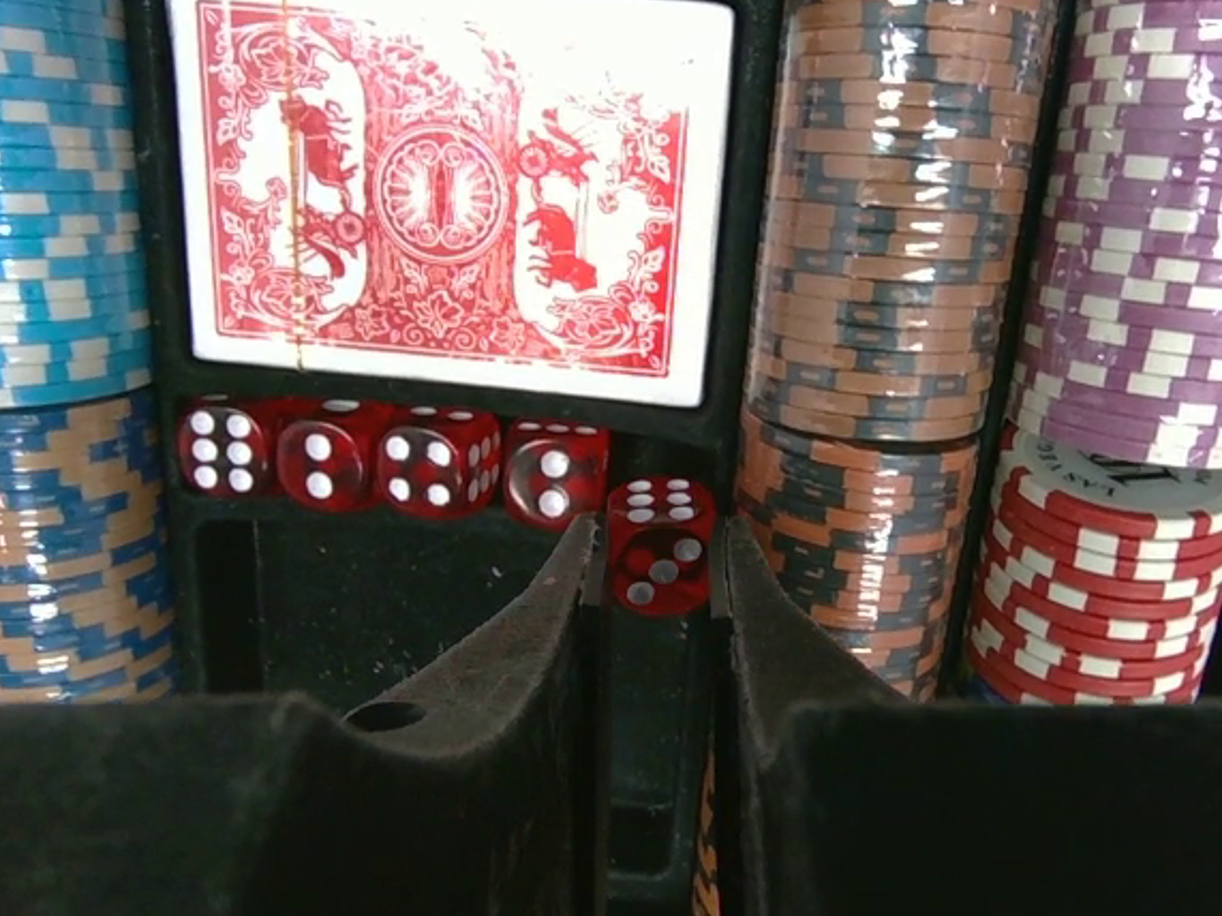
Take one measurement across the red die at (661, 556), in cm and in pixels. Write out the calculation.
True size ≈ 2.3 cm
Endpoints: (661, 478), (661, 615)
Size in the image = 615 − 478 = 137 px
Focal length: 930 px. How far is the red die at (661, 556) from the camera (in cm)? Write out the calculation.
Depth = focal length × true size ÷ size in the image = 930 × 2.3 ÷ 137 = 15.6 cm
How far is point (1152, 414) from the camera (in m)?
0.135
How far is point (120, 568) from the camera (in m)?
0.163
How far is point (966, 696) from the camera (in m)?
0.164
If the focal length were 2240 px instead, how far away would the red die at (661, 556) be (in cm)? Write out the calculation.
Depth = focal length × true size ÷ size in the image = 2240 × 2.3 ÷ 137 = 37.6 cm
